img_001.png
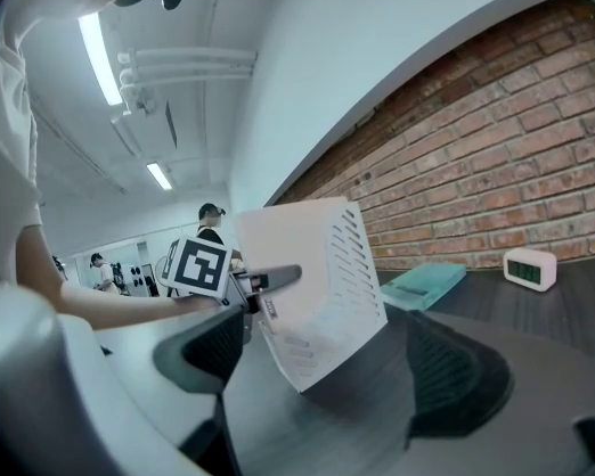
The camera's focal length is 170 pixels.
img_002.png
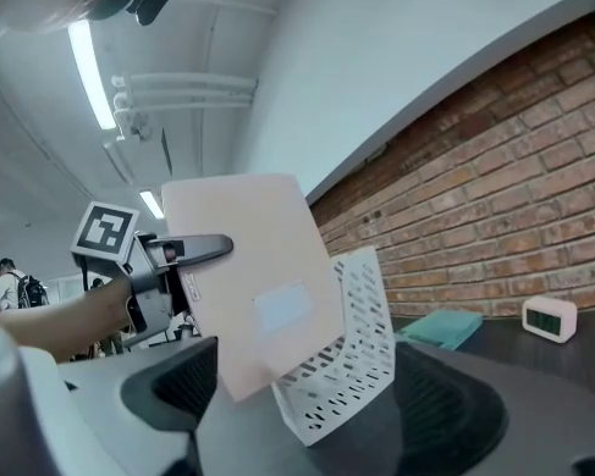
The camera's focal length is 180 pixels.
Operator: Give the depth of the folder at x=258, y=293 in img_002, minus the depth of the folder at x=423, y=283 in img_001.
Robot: -6.2 inches.
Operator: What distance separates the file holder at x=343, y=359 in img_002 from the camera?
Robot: 10.7 inches.
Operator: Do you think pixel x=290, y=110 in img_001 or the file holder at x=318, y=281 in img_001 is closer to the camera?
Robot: The file holder at x=318, y=281 in img_001.
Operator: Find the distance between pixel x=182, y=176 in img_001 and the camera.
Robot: 146.8 inches.
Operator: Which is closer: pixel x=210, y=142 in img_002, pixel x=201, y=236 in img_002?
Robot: Pixel x=201, y=236 in img_002.
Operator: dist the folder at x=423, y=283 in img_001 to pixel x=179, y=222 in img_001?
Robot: 201.1 inches.
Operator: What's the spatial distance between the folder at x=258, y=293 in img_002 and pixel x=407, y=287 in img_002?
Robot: 25.0 inches.
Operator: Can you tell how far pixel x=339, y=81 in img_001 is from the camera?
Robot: 20.0 inches.
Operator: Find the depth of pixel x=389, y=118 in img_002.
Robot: 18.9 inches.
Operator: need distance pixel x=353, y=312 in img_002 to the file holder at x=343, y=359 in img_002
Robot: 3.4 inches.
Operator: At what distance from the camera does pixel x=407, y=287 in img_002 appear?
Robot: 25.2 inches.
